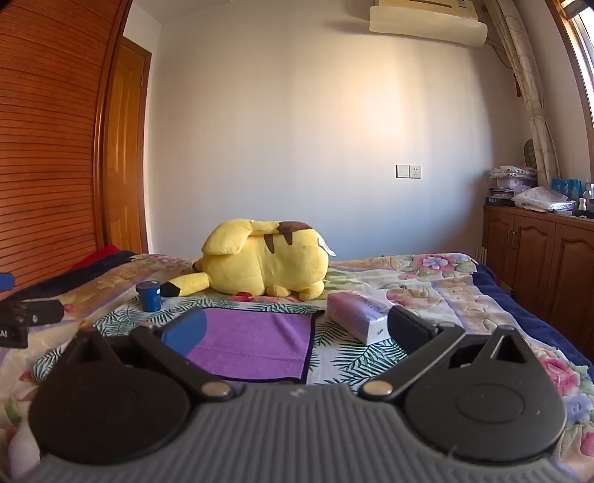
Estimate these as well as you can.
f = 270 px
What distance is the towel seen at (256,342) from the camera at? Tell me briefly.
About 18.8 in.
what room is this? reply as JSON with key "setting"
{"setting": "bedroom"}
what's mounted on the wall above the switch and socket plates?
An air conditioner is mounted high on the wall above them.
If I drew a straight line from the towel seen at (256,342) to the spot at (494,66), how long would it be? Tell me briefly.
That's roughly 91.4 in.
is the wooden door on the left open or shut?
looks shut
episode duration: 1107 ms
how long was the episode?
1107 ms
